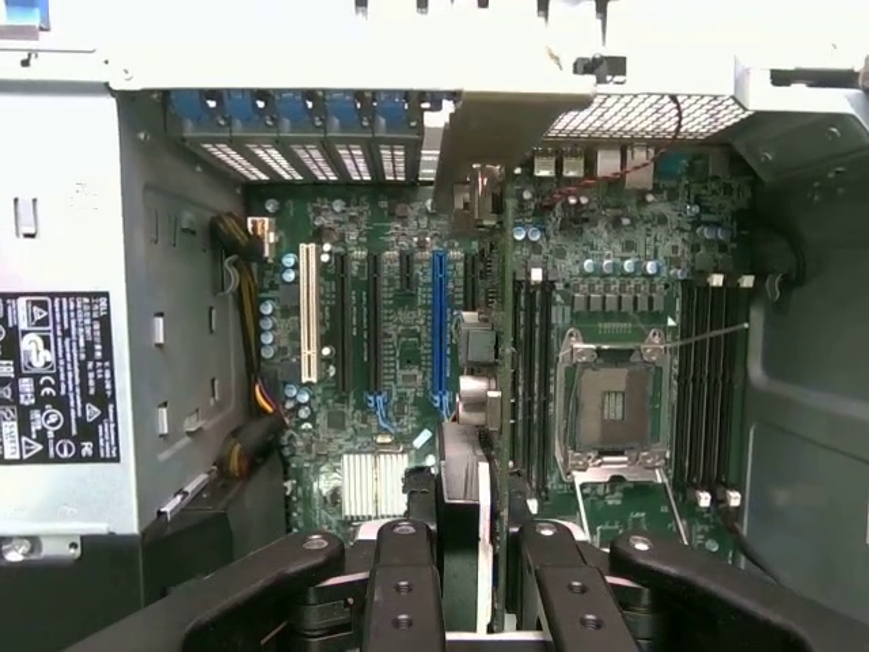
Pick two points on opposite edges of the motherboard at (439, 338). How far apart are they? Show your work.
Actual size ≈ 31.2 cm
Opposite edges: (259, 329), (739, 353)
Size in the image = sqrt((739 - 259)^2 + (353 - 329)^2) = 481 px
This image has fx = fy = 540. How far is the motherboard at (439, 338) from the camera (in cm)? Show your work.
Distance from the camera = focal length * actual size / size in the image = 540 * 31.2 / 481 = 35.0 cm
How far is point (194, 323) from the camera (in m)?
0.259
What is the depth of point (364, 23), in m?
0.346
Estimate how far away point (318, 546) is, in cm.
10.0
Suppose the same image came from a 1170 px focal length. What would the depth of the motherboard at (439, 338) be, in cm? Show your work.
Distance from the camera = focal length * actual size / size in the image = 1170 * 31.2 / 481 = 75.9 cm
